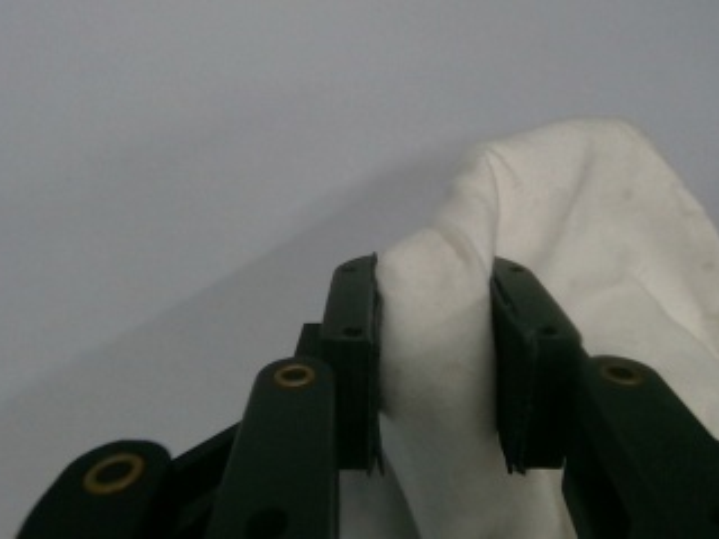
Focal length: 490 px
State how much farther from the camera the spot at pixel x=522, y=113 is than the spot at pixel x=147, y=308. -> Along the depth axis, the spot at pixel x=522, y=113 lies beyond the spot at pixel x=147, y=308 by 0.075m.
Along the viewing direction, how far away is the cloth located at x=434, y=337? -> The cloth located at x=434, y=337 appears at a camera distance of 0.088m.
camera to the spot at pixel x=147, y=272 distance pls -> Along the camera's viewing axis, the spot at pixel x=147, y=272 is 0.132m out.
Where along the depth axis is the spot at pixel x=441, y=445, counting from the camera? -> By my estimate, the spot at pixel x=441, y=445 is 0.090m from the camera.
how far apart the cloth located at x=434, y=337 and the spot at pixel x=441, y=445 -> Straight-line distance, the cloth located at x=434, y=337 to the spot at pixel x=441, y=445: 0.020m.
